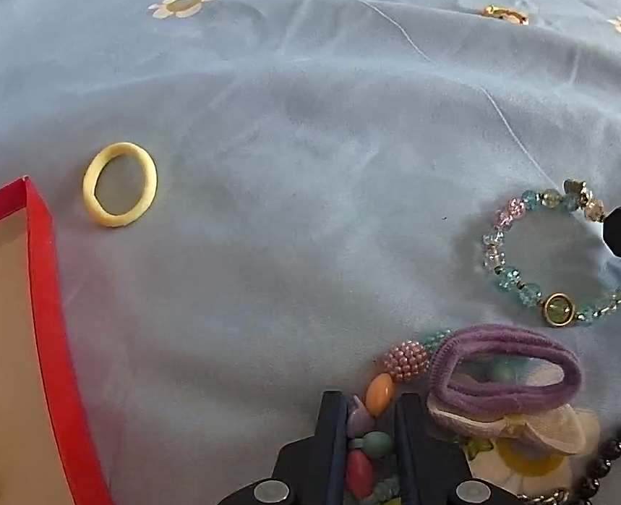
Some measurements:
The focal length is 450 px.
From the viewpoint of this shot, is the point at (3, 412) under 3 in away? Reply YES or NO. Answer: NO.
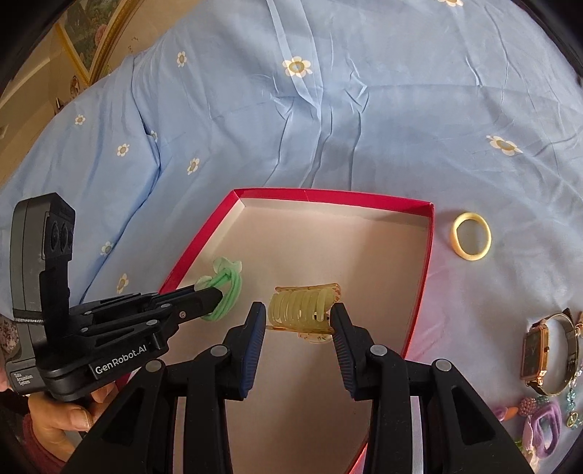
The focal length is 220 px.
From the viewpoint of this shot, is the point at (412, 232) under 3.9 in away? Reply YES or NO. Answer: NO.
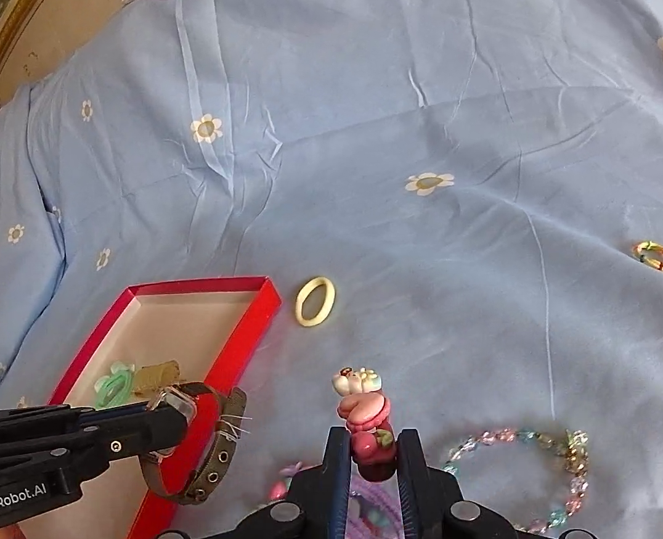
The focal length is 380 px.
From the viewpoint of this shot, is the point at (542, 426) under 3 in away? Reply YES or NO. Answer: NO.
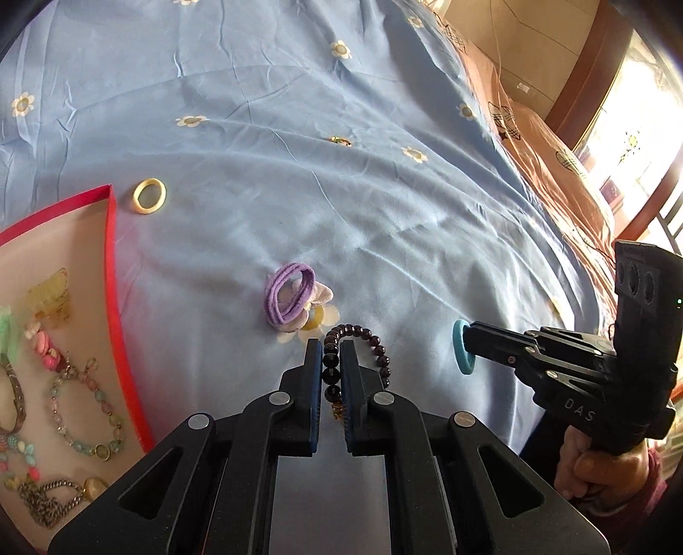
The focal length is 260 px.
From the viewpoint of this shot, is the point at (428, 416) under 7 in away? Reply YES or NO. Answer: YES.
